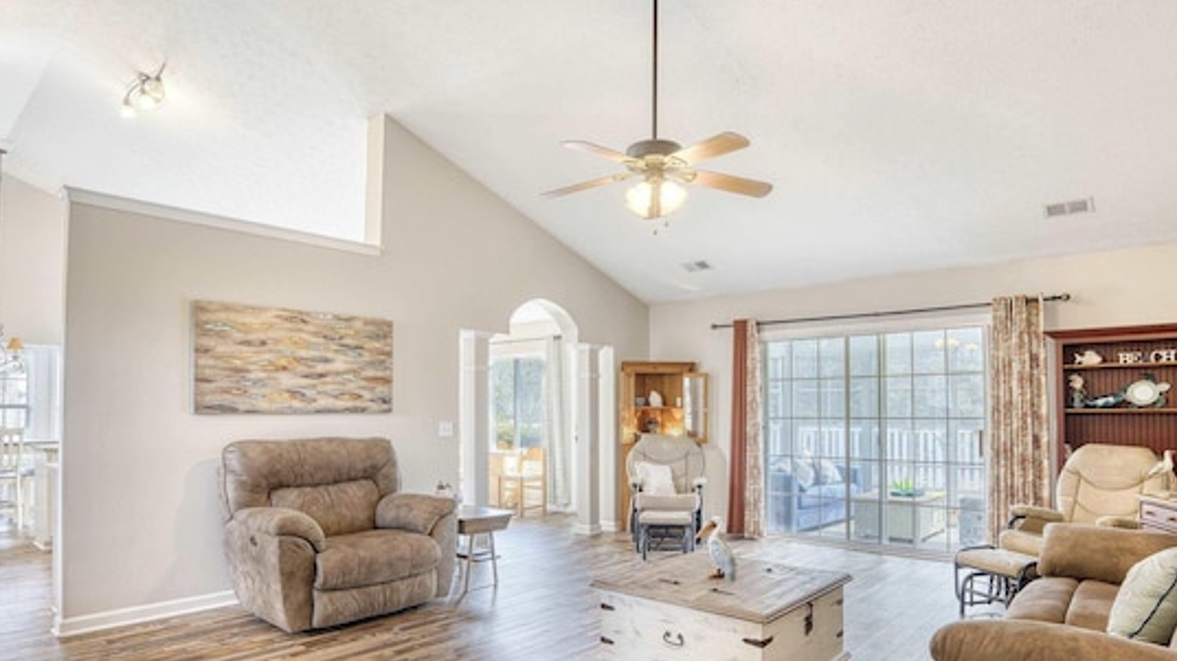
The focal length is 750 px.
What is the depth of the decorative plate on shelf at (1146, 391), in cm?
517.8
